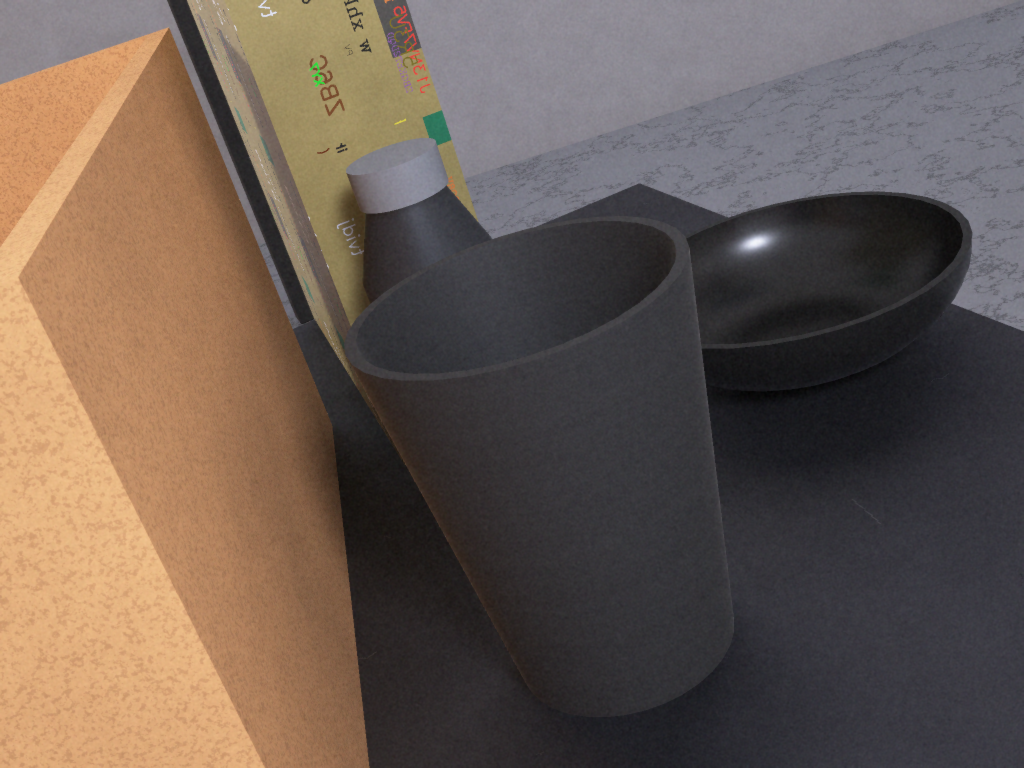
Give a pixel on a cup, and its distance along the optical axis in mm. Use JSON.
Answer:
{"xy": [565, 451], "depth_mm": 273}

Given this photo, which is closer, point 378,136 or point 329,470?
point 378,136

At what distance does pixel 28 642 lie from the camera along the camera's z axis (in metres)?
0.206

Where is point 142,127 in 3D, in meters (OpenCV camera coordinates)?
(-0.097, -0.067, 0.329)

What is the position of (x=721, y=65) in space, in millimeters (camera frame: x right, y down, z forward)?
(652, -991, 3913)

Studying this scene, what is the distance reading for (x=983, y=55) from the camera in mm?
3528

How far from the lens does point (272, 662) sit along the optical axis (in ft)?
0.851

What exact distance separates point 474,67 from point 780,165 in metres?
1.102

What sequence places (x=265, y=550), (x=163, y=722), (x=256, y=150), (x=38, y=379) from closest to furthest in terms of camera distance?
(x=38, y=379) → (x=163, y=722) → (x=265, y=550) → (x=256, y=150)

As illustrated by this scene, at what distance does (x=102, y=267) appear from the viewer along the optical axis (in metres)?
0.235

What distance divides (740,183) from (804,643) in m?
2.965

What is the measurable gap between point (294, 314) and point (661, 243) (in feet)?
10.064

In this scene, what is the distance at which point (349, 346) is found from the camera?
29.8cm

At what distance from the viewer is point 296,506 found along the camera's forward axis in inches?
14.18

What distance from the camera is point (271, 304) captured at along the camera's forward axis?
0.467m

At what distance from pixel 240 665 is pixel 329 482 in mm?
221

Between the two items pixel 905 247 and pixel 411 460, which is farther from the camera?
pixel 905 247

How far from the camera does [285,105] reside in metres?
0.416
